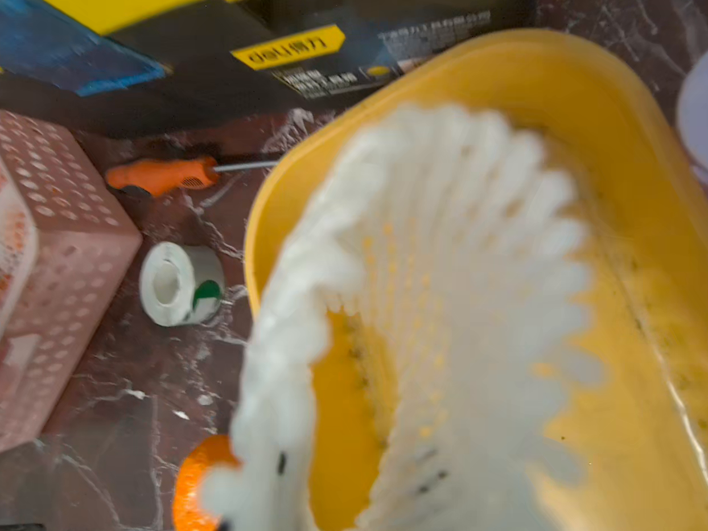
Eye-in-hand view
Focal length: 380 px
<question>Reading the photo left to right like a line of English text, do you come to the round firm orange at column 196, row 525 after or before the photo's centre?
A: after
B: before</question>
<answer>B</answer>
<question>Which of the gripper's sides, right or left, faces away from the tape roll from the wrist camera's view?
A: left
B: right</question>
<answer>B</answer>
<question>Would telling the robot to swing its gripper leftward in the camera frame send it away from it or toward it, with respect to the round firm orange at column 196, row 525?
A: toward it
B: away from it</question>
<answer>A</answer>
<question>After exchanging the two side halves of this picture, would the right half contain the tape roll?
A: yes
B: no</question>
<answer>A</answer>
